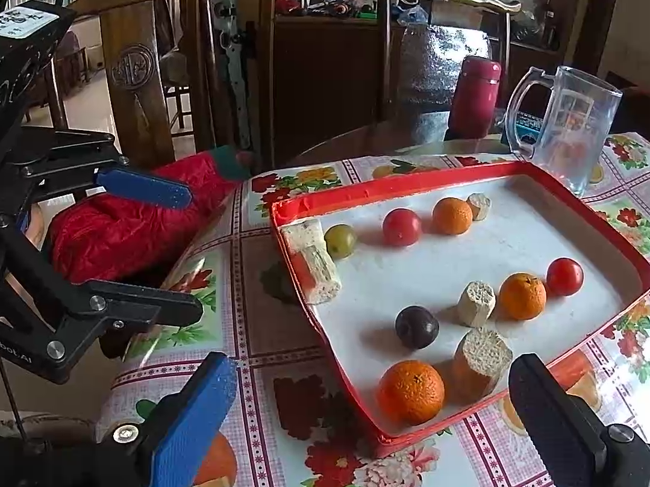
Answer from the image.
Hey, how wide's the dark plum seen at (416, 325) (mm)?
25 mm.
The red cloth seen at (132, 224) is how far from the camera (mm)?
554 mm.
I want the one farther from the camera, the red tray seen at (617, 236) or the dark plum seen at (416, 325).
The red tray.
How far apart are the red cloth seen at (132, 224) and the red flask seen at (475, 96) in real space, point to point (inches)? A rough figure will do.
24 in.
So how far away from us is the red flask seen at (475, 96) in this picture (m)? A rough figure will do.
0.53 m.
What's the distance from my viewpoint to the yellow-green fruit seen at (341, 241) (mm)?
271 mm.
